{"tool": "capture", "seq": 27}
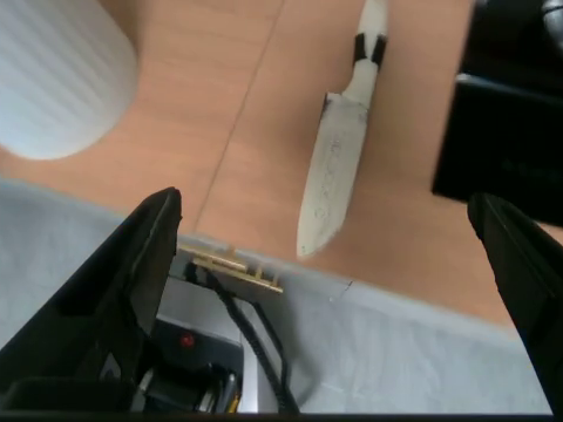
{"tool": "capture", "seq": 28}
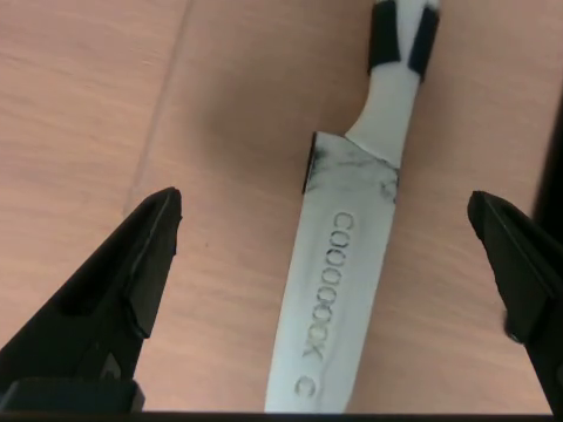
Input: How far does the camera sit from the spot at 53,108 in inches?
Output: It's 7.3in away.
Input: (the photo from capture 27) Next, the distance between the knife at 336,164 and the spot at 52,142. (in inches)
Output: 9.9in
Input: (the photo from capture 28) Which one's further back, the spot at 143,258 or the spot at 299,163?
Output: The more distant is the spot at 299,163.
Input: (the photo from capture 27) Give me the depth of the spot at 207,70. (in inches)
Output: 15.1in, roughly.
